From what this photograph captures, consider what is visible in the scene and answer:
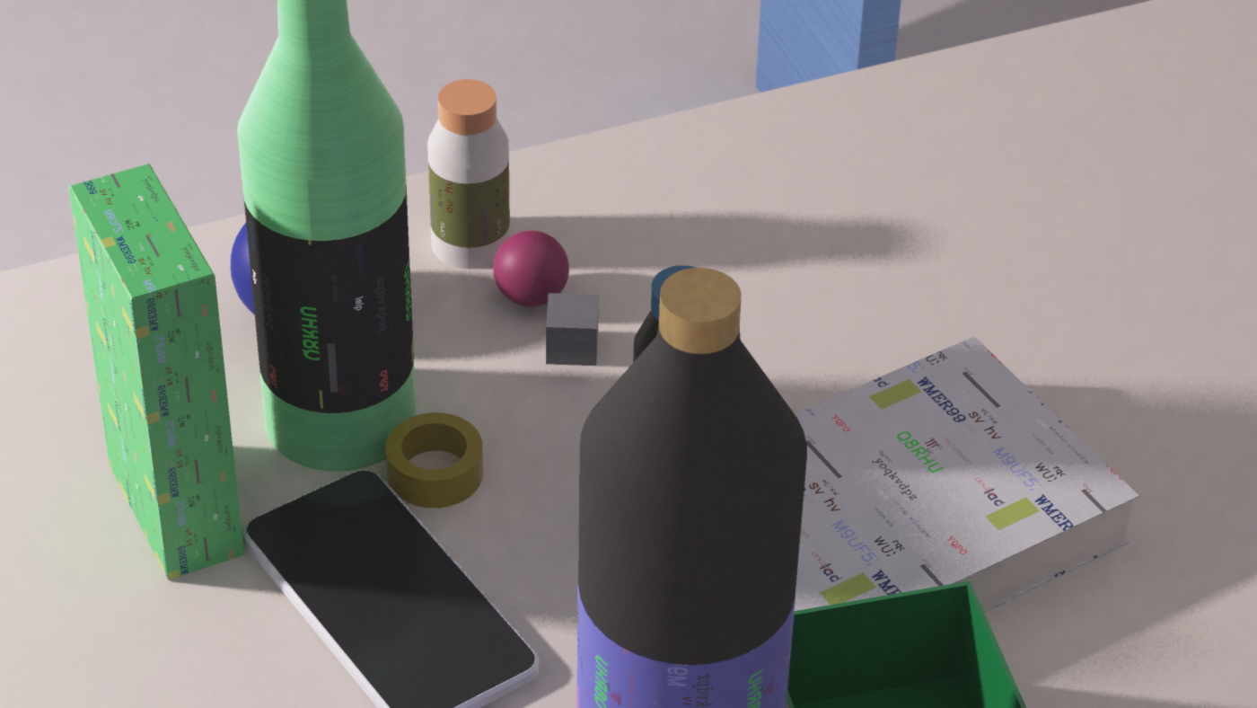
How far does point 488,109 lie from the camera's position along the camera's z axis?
149.0 centimetres

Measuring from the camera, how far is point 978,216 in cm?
158.9

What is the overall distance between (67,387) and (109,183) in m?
0.194

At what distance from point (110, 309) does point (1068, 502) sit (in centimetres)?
45.7

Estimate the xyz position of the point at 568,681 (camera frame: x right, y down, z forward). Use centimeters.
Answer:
(-2.7, 15.1, 134.0)

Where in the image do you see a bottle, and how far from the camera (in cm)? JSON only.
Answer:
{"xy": [690, 517], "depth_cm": 109.1}

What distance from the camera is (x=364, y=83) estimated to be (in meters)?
1.309

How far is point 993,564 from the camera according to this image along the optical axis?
135.4 centimetres

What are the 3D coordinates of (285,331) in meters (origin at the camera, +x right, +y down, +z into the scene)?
(-0.162, -0.011, 1.380)

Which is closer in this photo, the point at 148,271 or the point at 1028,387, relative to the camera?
the point at 148,271

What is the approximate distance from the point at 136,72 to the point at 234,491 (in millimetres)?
1781

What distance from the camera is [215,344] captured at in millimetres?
1298

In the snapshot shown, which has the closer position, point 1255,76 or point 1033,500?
point 1033,500

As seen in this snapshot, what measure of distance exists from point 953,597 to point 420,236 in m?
0.407

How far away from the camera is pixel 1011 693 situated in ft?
4.132

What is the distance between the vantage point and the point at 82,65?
308.1 cm

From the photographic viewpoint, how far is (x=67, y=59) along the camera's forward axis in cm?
308.7

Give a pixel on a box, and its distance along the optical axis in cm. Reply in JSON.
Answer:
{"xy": [159, 368], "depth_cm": 129.2}

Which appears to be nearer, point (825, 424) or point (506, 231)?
point (825, 424)
